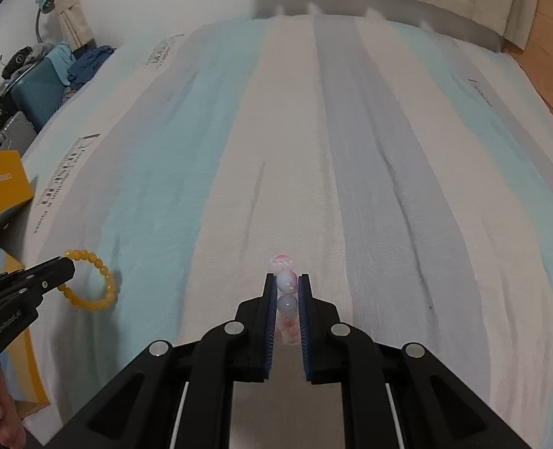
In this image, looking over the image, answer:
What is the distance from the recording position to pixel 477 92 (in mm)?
419

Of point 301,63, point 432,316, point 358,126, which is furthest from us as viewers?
point 301,63

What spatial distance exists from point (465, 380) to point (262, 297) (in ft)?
0.706

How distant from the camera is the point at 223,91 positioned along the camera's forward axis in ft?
1.352

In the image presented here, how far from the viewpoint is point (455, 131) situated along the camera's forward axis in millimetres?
317

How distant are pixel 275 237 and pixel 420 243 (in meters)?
0.147

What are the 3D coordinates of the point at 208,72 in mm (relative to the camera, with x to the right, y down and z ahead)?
(-166, -359, 477)

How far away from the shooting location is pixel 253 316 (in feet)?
0.294

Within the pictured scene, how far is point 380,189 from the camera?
0.838 feet

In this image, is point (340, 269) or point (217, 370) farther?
point (340, 269)

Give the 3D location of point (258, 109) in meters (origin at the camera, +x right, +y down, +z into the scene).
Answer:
(-0.030, -0.187, 0.362)

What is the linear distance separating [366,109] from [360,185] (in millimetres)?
177

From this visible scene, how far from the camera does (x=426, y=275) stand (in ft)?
0.644

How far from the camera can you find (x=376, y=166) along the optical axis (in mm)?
276

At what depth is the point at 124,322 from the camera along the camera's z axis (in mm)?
193

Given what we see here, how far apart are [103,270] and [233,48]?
64.1cm

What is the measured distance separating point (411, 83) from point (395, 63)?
0.369ft

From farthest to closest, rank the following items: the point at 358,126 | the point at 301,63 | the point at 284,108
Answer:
1. the point at 301,63
2. the point at 284,108
3. the point at 358,126

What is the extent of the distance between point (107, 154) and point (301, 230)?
37.4 cm

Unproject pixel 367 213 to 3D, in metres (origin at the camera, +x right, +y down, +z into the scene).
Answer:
(0.095, -0.012, 0.240)

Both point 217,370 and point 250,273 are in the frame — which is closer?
point 217,370

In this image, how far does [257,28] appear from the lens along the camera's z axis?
61.6 centimetres
